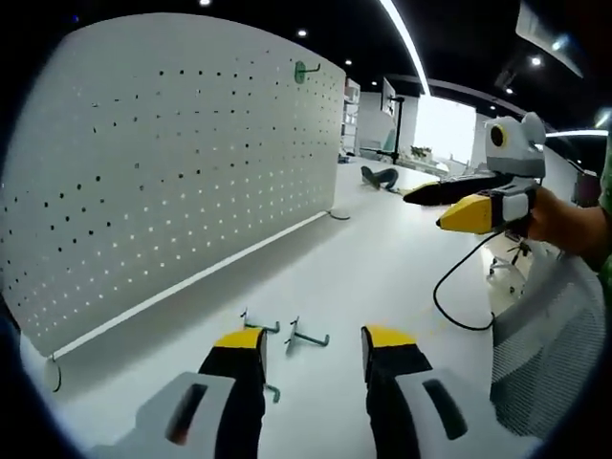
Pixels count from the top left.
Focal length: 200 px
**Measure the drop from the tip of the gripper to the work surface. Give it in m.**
0.093

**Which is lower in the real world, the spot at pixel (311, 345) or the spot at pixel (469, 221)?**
spot at pixel (311, 345)

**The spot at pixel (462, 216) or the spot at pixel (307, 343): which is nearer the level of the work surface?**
spot at pixel (307, 343)

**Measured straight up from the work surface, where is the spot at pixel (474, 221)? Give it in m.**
0.160

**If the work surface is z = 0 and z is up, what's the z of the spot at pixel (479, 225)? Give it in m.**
0.158

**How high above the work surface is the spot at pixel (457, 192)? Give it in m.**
0.163

